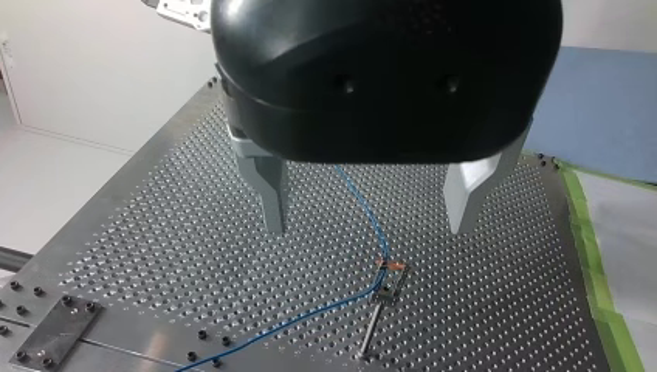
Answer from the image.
### For the log: distance between the clip near (391, 268) and the post near (374, 326)?
(1) 0.031 meters
(2) 0.053 meters
(3) 0.091 meters
3

### For the log: distance between the spot at (112, 355) and the spot at (521, 196)?
(1) 1.422 meters
(2) 0.760 meters
2

### For the log: distance between the spot at (127, 48) and the spot at (598, 200)?
(1) 3.323 meters
(2) 1.512 meters
2

### For the log: distance between the spot at (533, 138) and the spot at (140, 242)?
(1) 0.894 meters
(2) 1.505 meters
1

### I'm trying to figure out if the spot at (533, 138) or the clip near (391, 268) is closer to the camera. Which?
(1) the clip near (391, 268)
(2) the spot at (533, 138)
1

### the spot at (112, 355) further from lens than the spot at (127, 48)
(1) Yes
(2) No
2

### What is the distance between the camera and the post near (374, 326)?
(1) 1.055 meters
(2) 0.295 meters
(3) 0.558 meters
3

